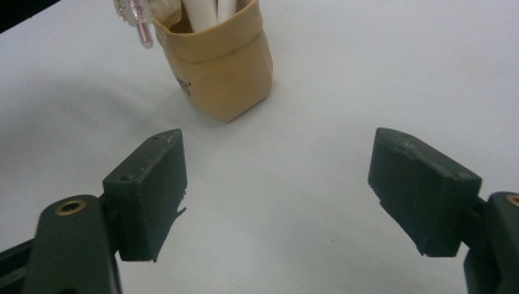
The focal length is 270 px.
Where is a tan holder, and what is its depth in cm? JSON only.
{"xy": [218, 58], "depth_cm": 16.1}
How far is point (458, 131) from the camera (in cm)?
16.8
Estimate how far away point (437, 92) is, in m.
0.189
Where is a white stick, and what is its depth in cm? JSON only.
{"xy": [206, 14], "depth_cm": 17.9}
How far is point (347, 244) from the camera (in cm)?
14.1
